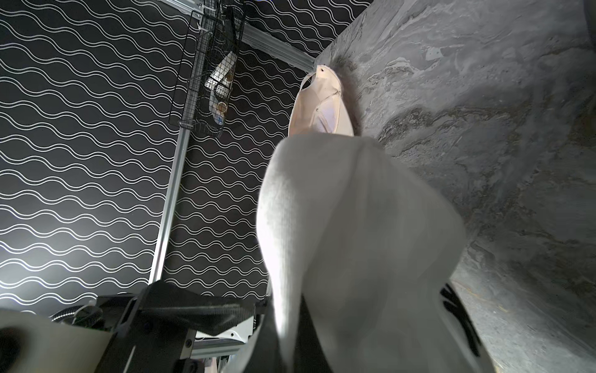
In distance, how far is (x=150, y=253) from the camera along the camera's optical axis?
66.3 centimetres

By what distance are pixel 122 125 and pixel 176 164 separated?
0.182 metres

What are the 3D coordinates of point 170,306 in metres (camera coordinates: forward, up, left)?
(0.155, -0.086, 0.088)

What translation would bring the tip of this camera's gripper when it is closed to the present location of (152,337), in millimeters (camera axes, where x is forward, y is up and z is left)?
(52, -51, 97)

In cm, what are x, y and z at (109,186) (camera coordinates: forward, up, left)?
(61.8, -1.0, 53.3)

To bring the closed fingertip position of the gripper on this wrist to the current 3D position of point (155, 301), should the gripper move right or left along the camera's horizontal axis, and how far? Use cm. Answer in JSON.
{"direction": "left", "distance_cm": 9.7}

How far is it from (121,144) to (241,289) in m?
0.607

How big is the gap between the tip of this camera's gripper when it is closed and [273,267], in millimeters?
21

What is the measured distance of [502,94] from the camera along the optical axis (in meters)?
0.263

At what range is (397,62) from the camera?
0.431m

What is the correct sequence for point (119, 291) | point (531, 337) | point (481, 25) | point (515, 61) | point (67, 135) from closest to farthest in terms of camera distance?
point (531, 337), point (515, 61), point (481, 25), point (67, 135), point (119, 291)

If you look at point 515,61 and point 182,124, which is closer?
point 515,61

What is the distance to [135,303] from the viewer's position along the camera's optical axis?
0.491 feet

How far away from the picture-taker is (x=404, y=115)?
1.285 ft

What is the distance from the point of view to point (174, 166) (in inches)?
26.41

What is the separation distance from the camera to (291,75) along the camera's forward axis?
2.855 feet

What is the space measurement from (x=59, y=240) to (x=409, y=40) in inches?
38.80

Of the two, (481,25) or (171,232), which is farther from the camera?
(171,232)

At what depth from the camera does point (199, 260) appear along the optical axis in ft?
2.389

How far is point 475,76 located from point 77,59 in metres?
0.924

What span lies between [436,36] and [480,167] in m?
0.238

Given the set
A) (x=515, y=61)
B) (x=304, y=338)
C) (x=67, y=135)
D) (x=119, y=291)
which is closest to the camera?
(x=304, y=338)

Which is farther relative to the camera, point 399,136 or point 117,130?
point 117,130

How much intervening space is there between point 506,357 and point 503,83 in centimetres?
29.4

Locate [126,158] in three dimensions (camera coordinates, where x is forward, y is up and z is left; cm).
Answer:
(63.3, 6.6, 49.4)

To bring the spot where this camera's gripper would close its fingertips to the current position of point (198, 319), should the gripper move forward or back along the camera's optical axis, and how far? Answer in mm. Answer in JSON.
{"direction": "forward", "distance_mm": 74}

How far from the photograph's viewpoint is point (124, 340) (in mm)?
133
